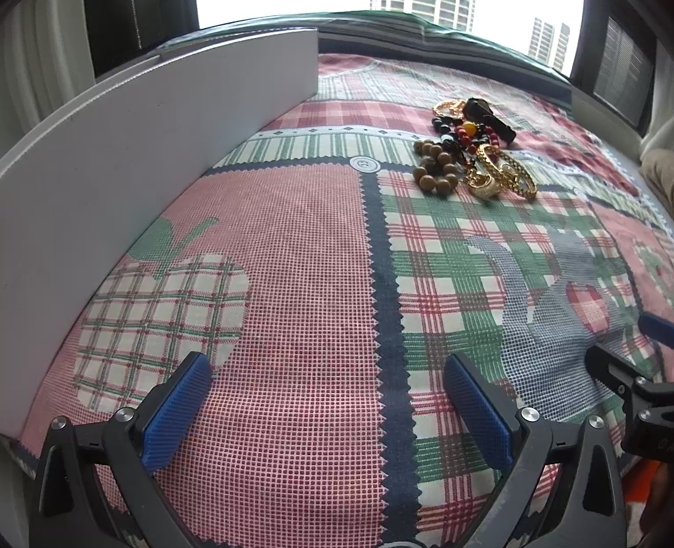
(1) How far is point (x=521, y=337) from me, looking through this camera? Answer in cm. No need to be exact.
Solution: 11 centimetres
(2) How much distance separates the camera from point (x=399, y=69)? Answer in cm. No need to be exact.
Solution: 43 centimetres
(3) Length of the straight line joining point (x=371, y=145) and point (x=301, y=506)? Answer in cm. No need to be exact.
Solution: 25 centimetres
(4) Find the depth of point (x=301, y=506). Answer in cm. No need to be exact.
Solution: 7 centimetres
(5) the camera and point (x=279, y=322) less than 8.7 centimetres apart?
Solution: no
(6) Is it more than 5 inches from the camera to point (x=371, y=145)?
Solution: yes
